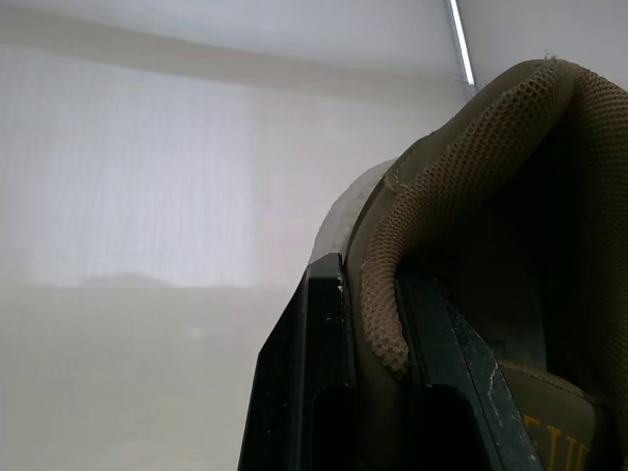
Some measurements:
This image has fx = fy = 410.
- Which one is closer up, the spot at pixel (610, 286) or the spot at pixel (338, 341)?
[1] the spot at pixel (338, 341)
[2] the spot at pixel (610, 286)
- [1]
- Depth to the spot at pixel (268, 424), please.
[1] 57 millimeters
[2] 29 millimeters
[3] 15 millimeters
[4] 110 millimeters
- [1]
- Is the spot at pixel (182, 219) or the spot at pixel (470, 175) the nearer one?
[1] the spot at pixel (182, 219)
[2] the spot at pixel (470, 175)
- [2]
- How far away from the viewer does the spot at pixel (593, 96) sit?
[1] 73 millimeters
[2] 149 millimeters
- [1]
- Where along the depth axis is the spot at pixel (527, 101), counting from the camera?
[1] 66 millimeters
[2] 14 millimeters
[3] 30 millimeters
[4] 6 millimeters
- [1]
